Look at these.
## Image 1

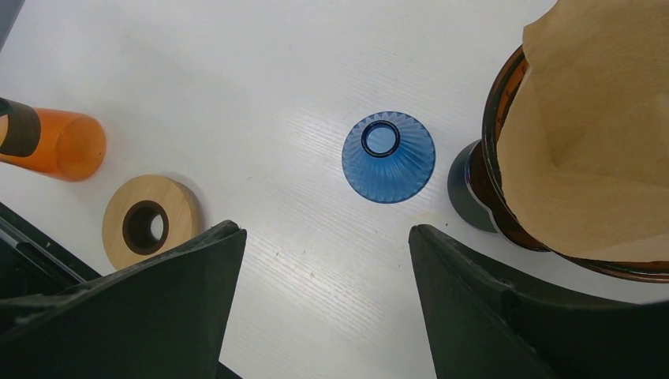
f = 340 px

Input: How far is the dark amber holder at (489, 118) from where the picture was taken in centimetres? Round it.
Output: Approximately 13 centimetres.
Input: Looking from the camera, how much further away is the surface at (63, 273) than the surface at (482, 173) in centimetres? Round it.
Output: Approximately 23 centimetres.
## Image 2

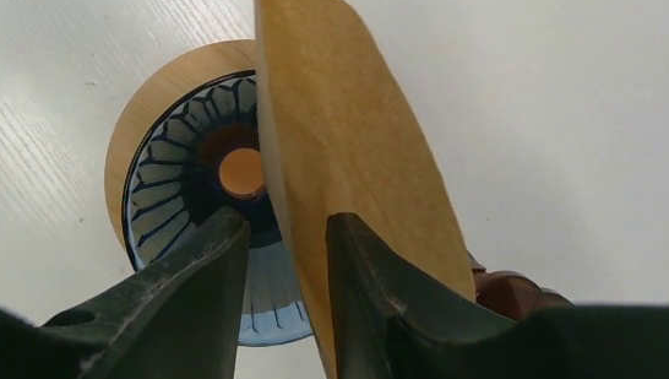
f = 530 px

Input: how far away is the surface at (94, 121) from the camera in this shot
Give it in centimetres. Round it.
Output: Approximately 33 centimetres.
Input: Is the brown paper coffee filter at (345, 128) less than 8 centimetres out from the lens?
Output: Nope.
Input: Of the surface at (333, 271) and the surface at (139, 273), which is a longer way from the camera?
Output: The surface at (333, 271).
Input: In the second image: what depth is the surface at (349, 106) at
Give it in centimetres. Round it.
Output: Approximately 14 centimetres.
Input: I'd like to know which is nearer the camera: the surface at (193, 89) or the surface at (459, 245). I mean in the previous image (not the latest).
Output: The surface at (459, 245).
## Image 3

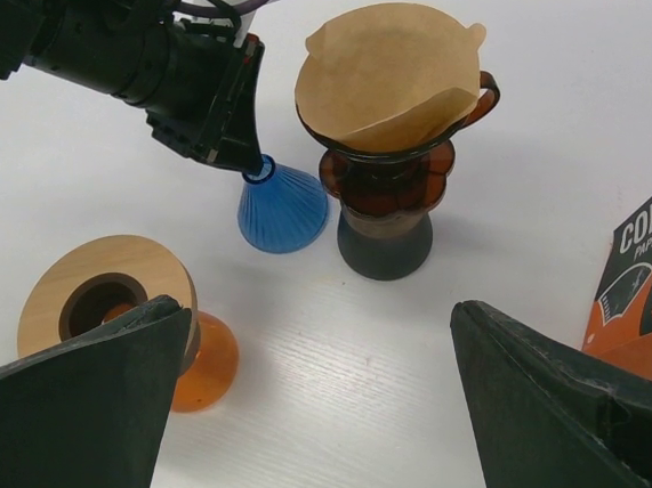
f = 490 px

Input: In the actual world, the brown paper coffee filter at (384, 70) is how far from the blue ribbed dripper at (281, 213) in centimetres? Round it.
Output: Approximately 19 centimetres.
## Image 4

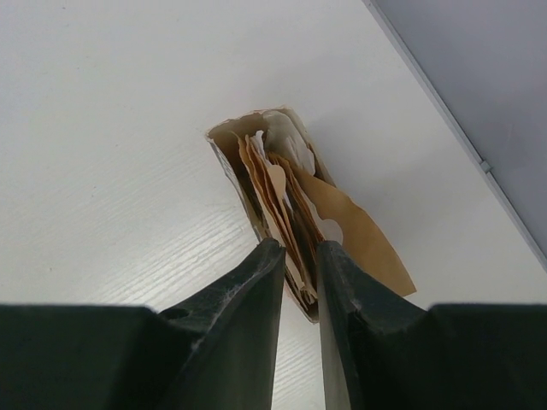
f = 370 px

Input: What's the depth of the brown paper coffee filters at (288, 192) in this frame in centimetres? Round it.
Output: Approximately 19 centimetres.
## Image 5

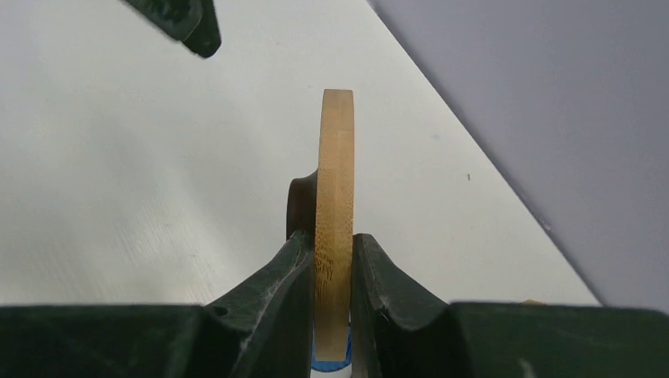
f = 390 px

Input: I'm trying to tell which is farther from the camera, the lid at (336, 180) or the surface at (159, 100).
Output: The surface at (159, 100).
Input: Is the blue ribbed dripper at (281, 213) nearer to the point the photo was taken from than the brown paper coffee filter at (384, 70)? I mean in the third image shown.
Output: Nope.
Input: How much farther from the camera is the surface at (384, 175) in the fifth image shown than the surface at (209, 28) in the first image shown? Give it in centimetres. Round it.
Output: 15 centimetres.
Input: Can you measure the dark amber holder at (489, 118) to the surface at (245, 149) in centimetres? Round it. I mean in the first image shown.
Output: Approximately 31 centimetres.
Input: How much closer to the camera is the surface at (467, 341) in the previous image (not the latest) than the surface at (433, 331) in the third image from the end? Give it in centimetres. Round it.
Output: 40 centimetres.
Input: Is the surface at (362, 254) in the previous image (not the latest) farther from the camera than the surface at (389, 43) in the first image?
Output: Nope.
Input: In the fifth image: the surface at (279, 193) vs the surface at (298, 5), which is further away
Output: The surface at (298, 5).
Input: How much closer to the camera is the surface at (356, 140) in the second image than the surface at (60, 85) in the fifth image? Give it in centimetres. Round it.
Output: 31 centimetres.
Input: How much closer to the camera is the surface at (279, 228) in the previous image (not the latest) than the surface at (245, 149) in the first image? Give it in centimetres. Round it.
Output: 21 centimetres.
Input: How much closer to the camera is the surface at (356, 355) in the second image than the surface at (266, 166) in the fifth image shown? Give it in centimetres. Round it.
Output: 41 centimetres.
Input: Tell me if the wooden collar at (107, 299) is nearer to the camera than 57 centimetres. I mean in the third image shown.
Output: Yep.
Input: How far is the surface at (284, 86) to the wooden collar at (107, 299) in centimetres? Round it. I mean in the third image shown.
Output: Approximately 34 centimetres.
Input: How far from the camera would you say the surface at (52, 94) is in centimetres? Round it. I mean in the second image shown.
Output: Approximately 32 centimetres.
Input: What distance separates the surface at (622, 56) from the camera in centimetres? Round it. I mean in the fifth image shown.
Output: Approximately 48 centimetres.
